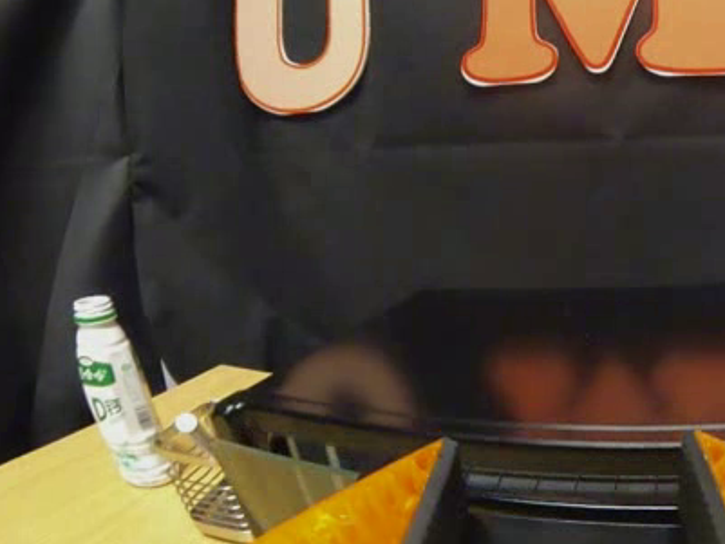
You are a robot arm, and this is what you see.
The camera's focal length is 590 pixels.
What depth does the camera see the point at <709, 458> at (inches)? Tell me briefly.
4.7 inches, roughly.
How far away from the viewer does the point at <530, 147> sit (inches)? Answer in a sentence.
It's about 24.0 inches away.
What's the camera depth reading for the point at <351, 55> (inches)? Tell me briefly.
28.2 inches, roughly.
